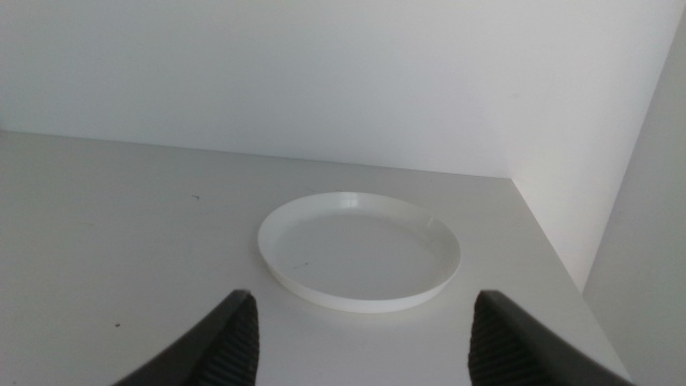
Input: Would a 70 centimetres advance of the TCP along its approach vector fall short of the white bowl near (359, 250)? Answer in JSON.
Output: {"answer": false}
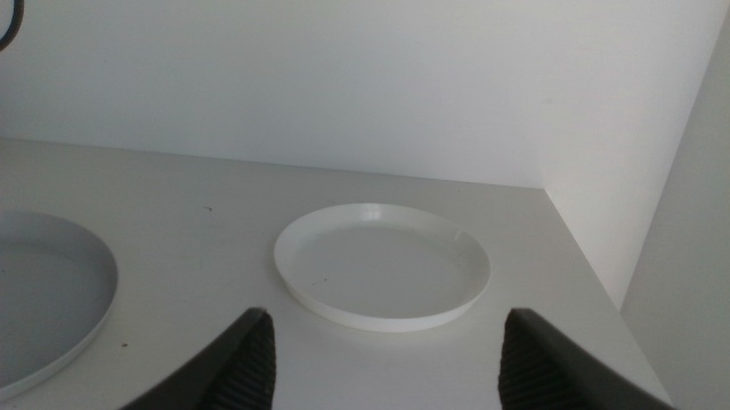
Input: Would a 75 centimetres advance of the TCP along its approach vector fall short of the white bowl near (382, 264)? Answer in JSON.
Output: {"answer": false}
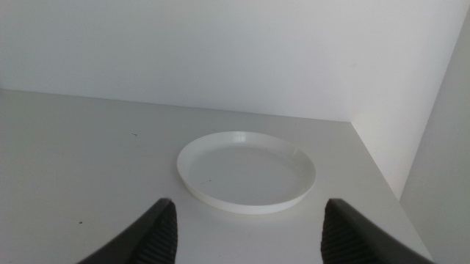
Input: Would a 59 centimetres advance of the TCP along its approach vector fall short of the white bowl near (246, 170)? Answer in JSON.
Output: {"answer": false}
